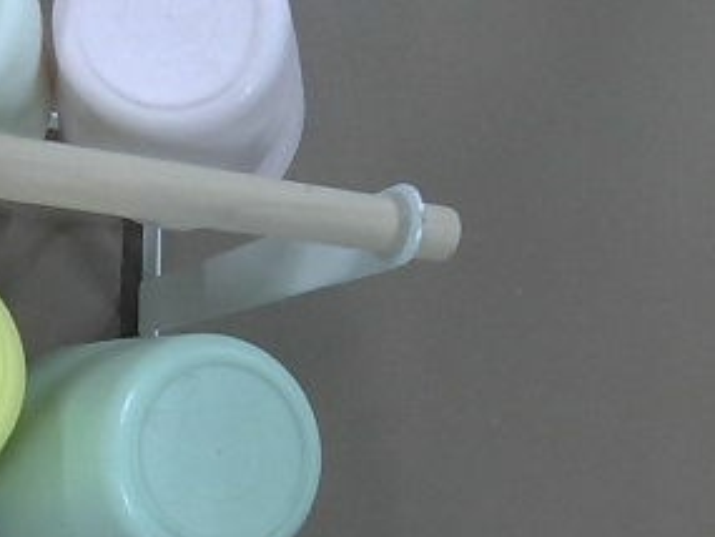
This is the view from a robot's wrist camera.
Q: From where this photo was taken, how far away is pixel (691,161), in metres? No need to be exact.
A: 0.60 m
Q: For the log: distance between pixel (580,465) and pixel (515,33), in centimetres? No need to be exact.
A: 19 cm
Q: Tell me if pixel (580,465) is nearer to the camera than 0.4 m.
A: no
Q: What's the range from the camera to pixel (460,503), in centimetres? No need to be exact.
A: 50 cm
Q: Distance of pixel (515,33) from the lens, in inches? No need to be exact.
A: 22 in
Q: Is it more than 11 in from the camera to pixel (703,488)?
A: yes
